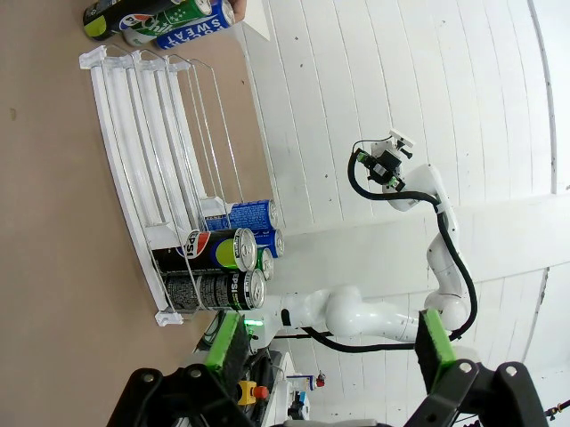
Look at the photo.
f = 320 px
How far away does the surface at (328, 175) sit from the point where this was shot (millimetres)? 1893 mm.
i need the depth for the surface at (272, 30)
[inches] 66 in.
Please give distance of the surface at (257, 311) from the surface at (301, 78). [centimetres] 136 cm.
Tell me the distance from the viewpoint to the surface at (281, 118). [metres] 1.85 m.
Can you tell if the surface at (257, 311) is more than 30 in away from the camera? Yes.
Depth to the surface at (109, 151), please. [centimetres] 36 cm.
